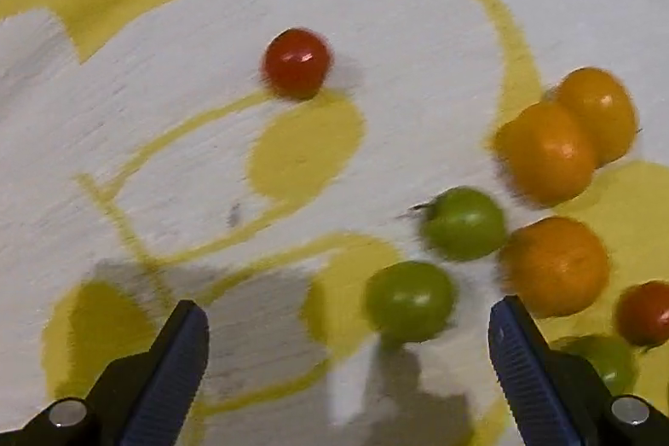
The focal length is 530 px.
Which of the orange at [555, 261] or the green tomato at [407, 299] would a right-to-left scan of the image pass over second?
Answer:
the green tomato
For a viewer looking at a mirror reflection of this photo, which item sits on the left-hand side, the red cherry tomato at [299, 56] or the green tomato at [407, 299]?
Answer:
the green tomato
Reading the image from right to left, which do you come to first, the orange at [555, 261] or the red cherry tomato at [299, 56]?
Answer:
the orange
